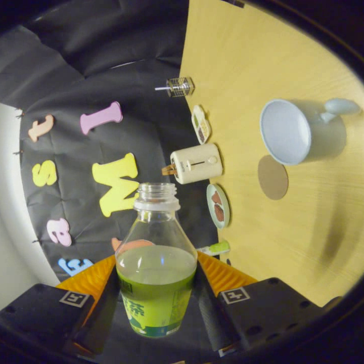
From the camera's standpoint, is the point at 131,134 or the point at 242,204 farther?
the point at 131,134

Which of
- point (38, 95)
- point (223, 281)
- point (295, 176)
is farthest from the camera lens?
point (38, 95)

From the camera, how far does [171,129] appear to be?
84.9 centimetres

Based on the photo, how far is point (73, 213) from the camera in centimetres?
85.5

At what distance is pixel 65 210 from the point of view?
85.0 cm

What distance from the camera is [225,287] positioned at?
0.078 m

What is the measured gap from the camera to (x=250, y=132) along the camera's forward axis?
40.9cm

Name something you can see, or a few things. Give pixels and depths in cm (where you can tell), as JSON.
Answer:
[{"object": "coaster", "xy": [273, 177], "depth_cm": 35.3}, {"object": "cup", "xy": [298, 132]}, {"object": "bottle", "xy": [156, 263], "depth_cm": 9.5}, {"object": "table", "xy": [283, 242], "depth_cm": 30.7}]

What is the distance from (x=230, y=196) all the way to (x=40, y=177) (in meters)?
1.224

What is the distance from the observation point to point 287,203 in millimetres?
299

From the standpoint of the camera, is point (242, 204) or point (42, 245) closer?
point (242, 204)

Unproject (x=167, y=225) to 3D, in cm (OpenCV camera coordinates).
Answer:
(-1.0, 3.4, 10.7)

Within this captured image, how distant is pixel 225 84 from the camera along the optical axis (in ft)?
1.346

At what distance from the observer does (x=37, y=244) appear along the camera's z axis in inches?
33.40

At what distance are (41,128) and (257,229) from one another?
1.487 meters

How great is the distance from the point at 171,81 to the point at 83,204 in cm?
92.6

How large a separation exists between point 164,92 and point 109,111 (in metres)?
0.362

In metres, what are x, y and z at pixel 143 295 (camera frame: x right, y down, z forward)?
(-0.024, 0.094, 0.088)
